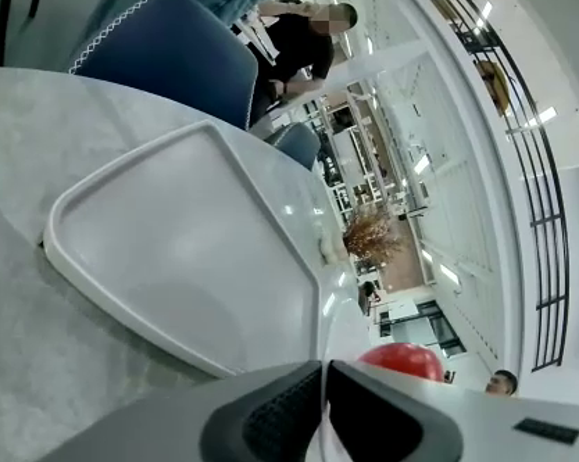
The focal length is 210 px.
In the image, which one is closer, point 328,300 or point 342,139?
point 328,300

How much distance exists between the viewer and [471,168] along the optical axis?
82.27 inches

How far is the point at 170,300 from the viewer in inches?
7.19

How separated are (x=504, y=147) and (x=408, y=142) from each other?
1186 millimetres

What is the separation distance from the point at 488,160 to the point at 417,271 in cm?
386.6

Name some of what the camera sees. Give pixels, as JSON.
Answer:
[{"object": "apple", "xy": [403, 361]}]

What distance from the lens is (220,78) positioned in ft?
1.228

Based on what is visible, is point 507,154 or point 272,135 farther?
point 507,154

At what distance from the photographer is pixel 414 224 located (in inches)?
194.90

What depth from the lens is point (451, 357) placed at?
310.7cm

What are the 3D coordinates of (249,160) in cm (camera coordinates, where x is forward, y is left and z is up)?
(43.8, 8.5, 14.7)

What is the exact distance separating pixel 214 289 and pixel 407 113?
2.895 m

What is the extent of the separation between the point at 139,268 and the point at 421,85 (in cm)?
466.4

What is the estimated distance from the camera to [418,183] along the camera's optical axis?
231.9 cm

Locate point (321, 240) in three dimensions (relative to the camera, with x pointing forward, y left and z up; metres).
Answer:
(0.680, -0.103, -0.031)

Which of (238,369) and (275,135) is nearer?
(238,369)

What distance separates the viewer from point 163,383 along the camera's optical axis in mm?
147

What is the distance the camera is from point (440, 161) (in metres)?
3.379
